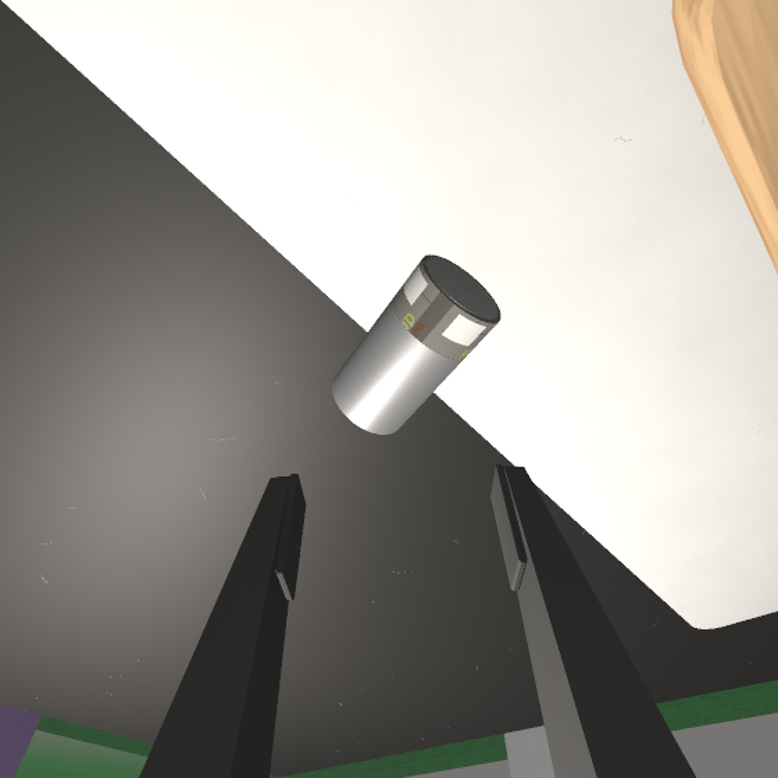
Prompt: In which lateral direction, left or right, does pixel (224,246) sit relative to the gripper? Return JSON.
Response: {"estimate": "left"}

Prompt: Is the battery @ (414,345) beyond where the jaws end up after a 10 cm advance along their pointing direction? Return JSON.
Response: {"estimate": false}

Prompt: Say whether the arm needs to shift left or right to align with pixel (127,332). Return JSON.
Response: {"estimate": "left"}

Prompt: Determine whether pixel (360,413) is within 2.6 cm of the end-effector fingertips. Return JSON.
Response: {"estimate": false}

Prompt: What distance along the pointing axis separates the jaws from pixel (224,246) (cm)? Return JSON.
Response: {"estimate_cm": 8}

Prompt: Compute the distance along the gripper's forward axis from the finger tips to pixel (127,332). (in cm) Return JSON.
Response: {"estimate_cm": 8}

